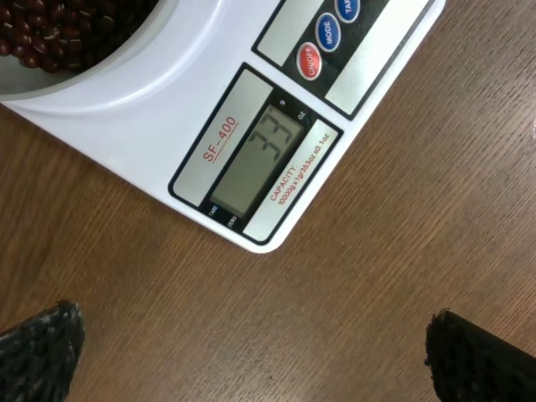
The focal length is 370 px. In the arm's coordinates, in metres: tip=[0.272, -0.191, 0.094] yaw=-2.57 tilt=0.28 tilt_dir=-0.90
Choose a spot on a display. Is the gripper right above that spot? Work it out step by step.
Display: pixel (277, 131)
Spot straight below the gripper: (265, 235)
Error right in the image: about 0.005 m
Error up in the image: about 0.050 m
Image right, in the arm's axes = (cos(yaw), sin(yaw)) = (cos(-2.57), sin(-2.57)) = (-0.841, -0.541)
Image up, in the arm's axes = (-sin(yaw), cos(yaw)) = (0.541, -0.841)
Move = error right * image right + error up * image up = 0.005 * (-0.841, -0.541) + 0.050 * (0.541, -0.841) = (0.023, -0.045) m
New position = tip + move = (0.272, -0.191) + (0.023, -0.045) = (0.295, -0.236) m
Length of the move = sqrt(0.023^2 + (-0.045)^2) = 0.051 m
Lined up (within 0.02 m)? 0.051 >= 0.02, so no
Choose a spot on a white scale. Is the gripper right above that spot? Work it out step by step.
White scale: pixel (227, 112)
Spot straight below the gripper: (265, 235)
Error right in the image: about -0.018 m
Error up in the image: about 0.058 m
Image right, in the arm's axes = (cos(yaw), sin(yaw)) = (cos(-2.57), sin(-2.57)) = (-0.841, -0.541)
Image up, in the arm's axes = (-sin(yaw), cos(yaw)) = (0.541, -0.841)
Move = error right * image right + error up * image up = -0.018 * (-0.841, -0.541) + 0.058 * (0.541, -0.841) = (0.047, -0.039) m
New position = tip + move = (0.272, -0.191) + (0.047, -0.039) = (0.319, -0.230) m
Length of the move = sqrt(0.047^2 + (-0.039)^2) = 0.061 m
Lined up (within 0.02 m)? 0.061 >= 0.02, so no
